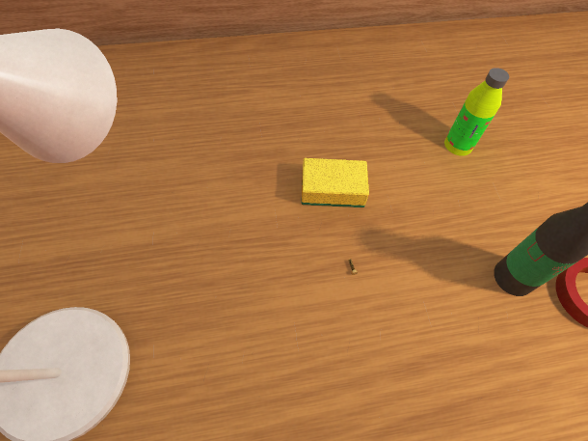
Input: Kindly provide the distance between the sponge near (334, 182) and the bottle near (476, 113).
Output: 251 mm.
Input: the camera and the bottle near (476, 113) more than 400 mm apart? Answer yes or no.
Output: Yes.
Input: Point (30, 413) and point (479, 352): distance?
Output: 568 mm.
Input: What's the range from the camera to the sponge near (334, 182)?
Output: 635 mm.
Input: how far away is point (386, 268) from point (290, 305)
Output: 154 mm.
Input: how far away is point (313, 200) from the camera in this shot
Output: 645 mm.
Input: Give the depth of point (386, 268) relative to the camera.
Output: 607 mm.
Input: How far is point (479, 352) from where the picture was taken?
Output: 548 mm.
